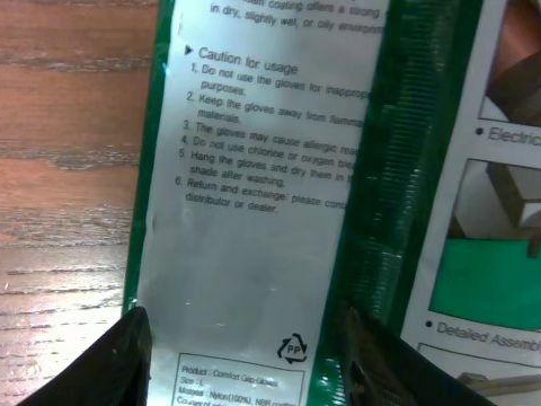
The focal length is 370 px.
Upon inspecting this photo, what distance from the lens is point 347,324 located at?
0.301 ft

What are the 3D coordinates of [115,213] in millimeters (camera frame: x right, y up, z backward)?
(-43, -3, -98)

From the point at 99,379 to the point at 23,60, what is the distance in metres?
0.08

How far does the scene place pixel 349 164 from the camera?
0.308ft

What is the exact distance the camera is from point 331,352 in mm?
98

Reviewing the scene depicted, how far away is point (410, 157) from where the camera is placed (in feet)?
0.30

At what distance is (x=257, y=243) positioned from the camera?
0.307 feet

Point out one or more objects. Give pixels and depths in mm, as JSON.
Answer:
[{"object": "green packet", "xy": [249, 227], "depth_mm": 93}]

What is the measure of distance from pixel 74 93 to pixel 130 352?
0.221ft

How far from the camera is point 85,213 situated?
97 millimetres

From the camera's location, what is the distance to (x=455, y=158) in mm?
91

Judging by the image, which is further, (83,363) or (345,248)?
(345,248)

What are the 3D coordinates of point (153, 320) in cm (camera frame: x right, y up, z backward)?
(-3.1, -3.1, -9.3)

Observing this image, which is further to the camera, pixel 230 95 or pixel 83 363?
pixel 230 95

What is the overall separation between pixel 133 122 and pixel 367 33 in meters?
0.06

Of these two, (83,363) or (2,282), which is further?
(2,282)

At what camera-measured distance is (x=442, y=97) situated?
9.0 cm

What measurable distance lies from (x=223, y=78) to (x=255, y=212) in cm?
3.4
